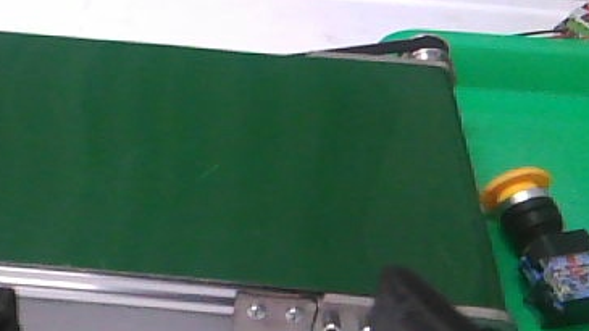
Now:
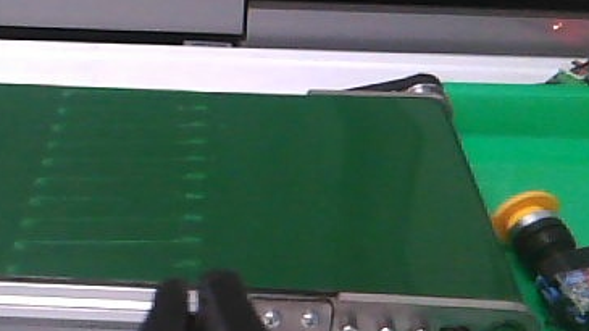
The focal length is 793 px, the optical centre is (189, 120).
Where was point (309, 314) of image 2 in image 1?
[293, 309]
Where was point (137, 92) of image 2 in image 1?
[130, 46]
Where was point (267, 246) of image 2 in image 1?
[255, 235]
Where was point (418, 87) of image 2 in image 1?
[424, 53]
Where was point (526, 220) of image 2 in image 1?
[518, 197]
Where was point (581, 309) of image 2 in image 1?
[560, 296]
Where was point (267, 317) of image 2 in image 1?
[252, 310]
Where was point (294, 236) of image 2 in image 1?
[283, 225]
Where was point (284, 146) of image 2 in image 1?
[279, 117]
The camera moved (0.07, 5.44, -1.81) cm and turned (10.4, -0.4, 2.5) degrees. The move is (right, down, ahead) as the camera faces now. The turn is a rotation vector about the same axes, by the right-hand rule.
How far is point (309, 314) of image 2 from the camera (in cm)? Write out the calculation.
In image 1: (293, 309)
Lens distortion: small
Without the rotation = (293, 309) rotated by (-10.4, 0.4, -2.5) degrees = (317, 465)
Shift in y = 465 - 314 = 151 px
Pixels from centre = 465 - 120 = 345 px
Depth = (focal length * move down - pixels from centre * move ahead) / shift = (793 * 5.44 - 345 * (-1.81)) / 151 = (4313.92 - (-624.45)) / 151 = 4938.37 / 151 = 32.7 cm
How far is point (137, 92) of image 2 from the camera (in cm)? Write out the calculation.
In image 1: (130, 46)
Lens distortion: small
Without the rotation = (130, 46) rotated by (-10.4, 0.4, -2.5) degrees = (136, 193)
Shift in y = 193 - 92 = 101 px
Pixels from centre = 193 - 120 = 73 px
Depth = (focal length * move down - pixels from centre * move ahead) / shift = (793 * 5.44 - 73 * (-1.81)) / 101 = (4313.92 - (-132.13)) / 101 = 4446.05 / 101 = 44.0 cm
